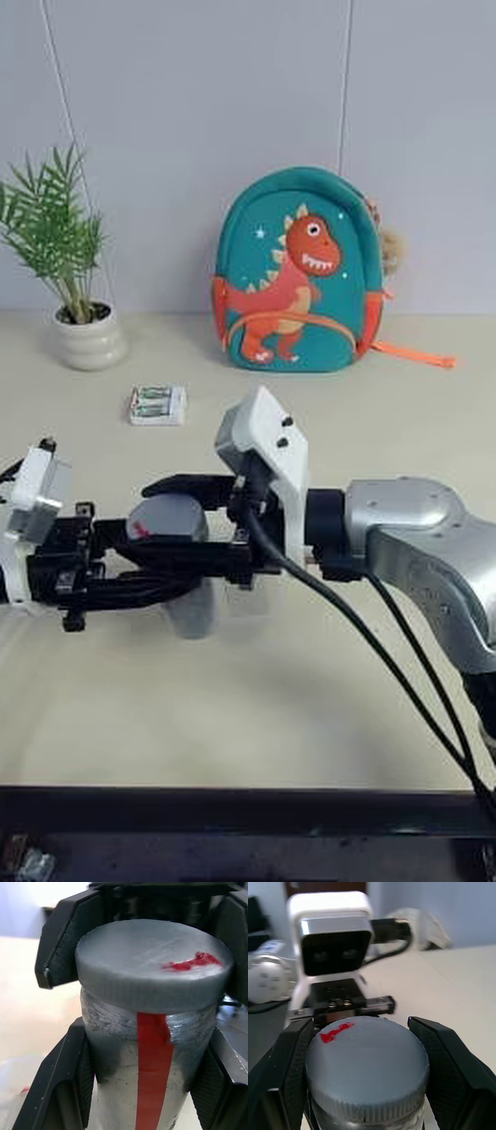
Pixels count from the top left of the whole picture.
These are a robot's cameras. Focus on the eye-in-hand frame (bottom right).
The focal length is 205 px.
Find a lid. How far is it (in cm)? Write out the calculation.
Location: (365, 1057)
Endpoints: (306, 1073), (429, 1073)
Apparent size = 429 - 306 = 123 px
Physical size: about 4.4 cm
Depth = focal length * physical size / apparent size = 205 * 4.4 / 123 = 7.3 cm
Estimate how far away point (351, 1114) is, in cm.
6.4
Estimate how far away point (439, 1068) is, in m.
0.07
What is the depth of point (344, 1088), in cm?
6.7
